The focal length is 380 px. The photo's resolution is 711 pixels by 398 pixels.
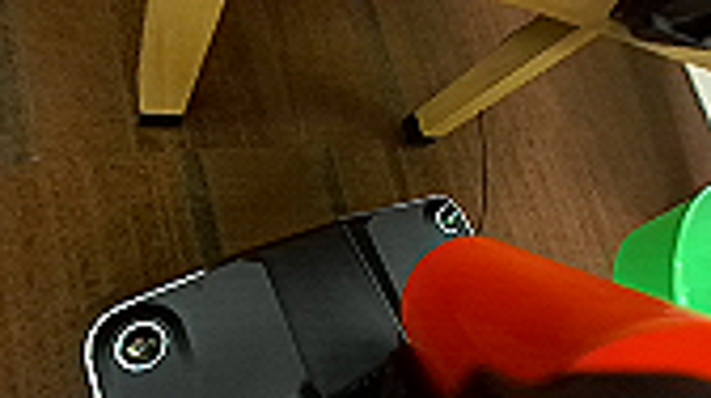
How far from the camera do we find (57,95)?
726 mm

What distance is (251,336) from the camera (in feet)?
1.765

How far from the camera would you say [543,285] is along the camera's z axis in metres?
0.108

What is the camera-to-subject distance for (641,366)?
0.280ft

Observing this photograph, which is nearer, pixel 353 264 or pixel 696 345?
pixel 696 345

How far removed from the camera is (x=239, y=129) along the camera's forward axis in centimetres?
89.3

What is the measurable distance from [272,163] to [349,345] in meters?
0.484

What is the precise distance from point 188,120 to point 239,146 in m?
0.118

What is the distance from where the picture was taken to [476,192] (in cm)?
126.9

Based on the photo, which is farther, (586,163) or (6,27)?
(586,163)

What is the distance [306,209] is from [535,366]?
0.866 meters

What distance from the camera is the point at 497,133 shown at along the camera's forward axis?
4.376 ft

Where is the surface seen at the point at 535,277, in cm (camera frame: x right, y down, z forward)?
(5.3, 2.3, 11.4)

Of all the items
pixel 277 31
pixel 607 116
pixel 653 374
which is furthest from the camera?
pixel 607 116

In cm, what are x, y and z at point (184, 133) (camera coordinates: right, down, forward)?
(-36.9, -14.2, 82.8)

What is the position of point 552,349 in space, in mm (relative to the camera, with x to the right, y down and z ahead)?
(45, 35, 88)

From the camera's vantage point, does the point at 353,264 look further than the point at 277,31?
No

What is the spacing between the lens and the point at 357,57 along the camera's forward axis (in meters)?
1.142

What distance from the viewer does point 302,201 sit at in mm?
938

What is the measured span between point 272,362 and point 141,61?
52.8 cm

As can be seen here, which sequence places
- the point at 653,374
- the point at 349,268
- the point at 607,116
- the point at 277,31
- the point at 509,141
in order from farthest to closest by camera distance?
the point at 607,116
the point at 509,141
the point at 277,31
the point at 349,268
the point at 653,374

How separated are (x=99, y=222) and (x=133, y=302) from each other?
31.5 centimetres

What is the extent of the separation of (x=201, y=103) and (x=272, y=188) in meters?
0.247
